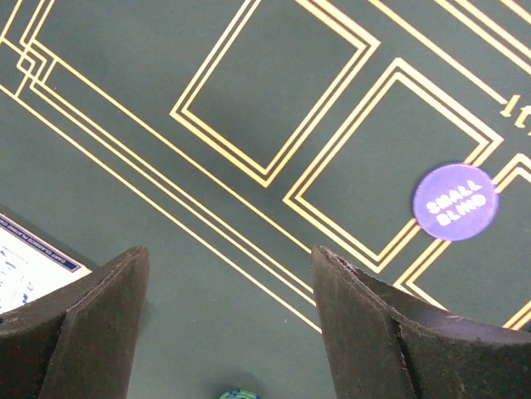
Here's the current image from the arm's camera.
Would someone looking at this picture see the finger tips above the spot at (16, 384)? Yes.
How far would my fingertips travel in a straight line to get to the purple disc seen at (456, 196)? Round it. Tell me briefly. The distance from the fingertips to the purple disc seen at (456, 196) is 6 in.
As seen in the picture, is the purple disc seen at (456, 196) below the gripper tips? No.
